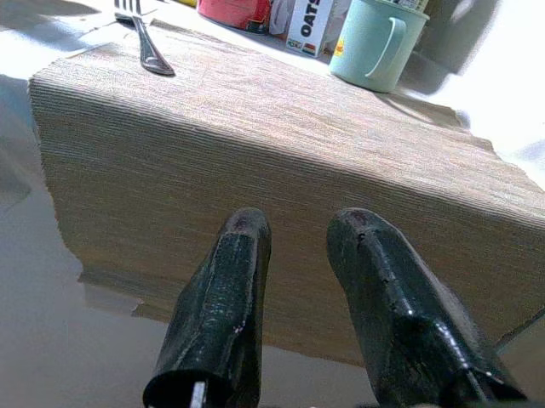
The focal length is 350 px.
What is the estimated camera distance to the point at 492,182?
0.795 ft

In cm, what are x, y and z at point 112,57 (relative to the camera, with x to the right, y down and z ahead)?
(-10.9, -9.7, 23.1)

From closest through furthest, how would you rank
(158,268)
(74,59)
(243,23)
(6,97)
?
(6,97) → (74,59) → (158,268) → (243,23)

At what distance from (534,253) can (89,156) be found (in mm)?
277

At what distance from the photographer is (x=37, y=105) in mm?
175

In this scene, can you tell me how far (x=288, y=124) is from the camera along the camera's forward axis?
0.221 metres

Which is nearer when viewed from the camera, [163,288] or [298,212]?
[298,212]

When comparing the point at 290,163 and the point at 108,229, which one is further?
the point at 108,229

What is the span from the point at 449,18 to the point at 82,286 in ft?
1.946

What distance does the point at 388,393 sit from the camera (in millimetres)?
65

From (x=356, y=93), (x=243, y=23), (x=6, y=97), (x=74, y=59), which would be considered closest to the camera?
(x=6, y=97)

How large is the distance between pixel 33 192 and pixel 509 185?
33.1 centimetres

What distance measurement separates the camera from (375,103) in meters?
0.342

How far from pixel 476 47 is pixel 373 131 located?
0.285 metres

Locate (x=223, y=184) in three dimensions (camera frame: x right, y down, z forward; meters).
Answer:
(-0.028, -0.009, 0.198)

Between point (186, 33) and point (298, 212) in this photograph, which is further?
point (186, 33)

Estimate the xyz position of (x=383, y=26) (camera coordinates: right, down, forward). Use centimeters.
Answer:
(11.3, -17.6, 34.3)

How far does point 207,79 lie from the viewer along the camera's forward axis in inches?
9.85

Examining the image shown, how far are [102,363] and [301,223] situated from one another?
0.946 feet

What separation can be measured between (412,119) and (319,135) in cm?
15.7

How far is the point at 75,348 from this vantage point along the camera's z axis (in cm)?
34.1

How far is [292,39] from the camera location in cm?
46.9

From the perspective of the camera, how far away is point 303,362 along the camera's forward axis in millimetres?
320
